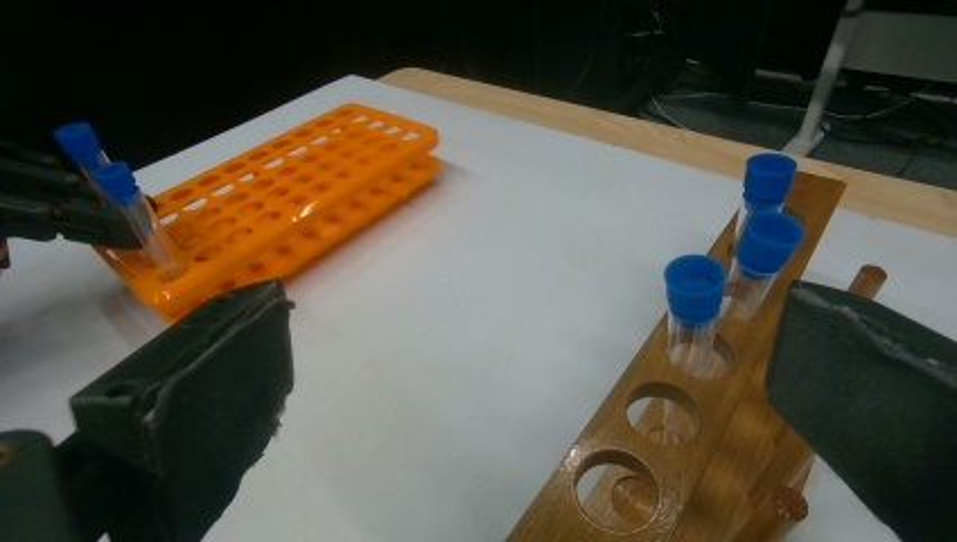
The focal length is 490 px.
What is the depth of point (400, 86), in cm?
65.6
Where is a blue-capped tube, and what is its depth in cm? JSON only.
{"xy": [113, 175], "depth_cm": 24.6}
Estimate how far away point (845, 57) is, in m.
1.354
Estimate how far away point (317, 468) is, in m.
0.243
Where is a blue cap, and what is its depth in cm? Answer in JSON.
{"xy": [691, 272], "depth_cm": 14.5}
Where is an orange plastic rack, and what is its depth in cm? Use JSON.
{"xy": [260, 213], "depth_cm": 33.8}
